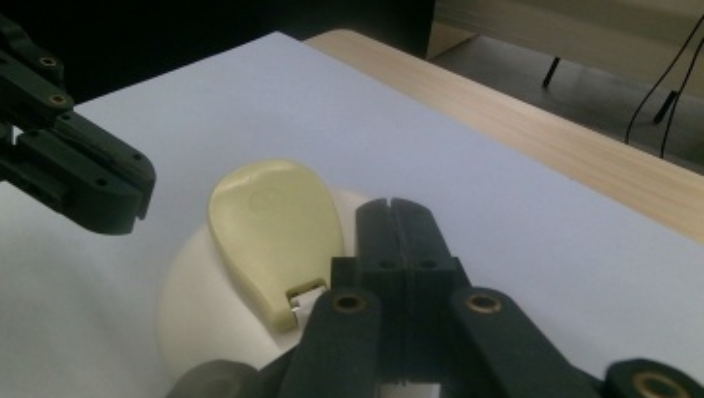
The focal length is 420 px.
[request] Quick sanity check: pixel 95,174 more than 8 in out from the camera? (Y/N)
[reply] N
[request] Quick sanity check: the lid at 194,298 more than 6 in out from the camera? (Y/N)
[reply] N
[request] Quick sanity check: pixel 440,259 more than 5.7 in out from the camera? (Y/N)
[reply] N
